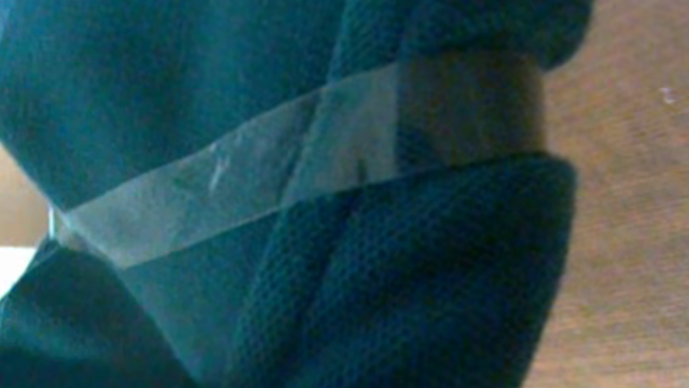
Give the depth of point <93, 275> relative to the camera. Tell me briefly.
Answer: Relative to the camera, point <93, 275> sits at a depth of 11.7 cm.
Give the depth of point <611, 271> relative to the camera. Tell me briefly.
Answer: Relative to the camera, point <611, 271> sits at a depth of 17.6 cm.
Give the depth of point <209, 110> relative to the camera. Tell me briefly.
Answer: Relative to the camera, point <209, 110> sits at a depth of 10.0 cm.
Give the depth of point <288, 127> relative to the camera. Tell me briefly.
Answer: Relative to the camera, point <288, 127> sits at a depth of 9.4 cm.
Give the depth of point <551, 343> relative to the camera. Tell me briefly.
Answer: Relative to the camera, point <551, 343> sits at a depth of 18.5 cm.
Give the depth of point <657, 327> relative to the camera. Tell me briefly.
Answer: Relative to the camera, point <657, 327> sits at a depth of 16.9 cm.
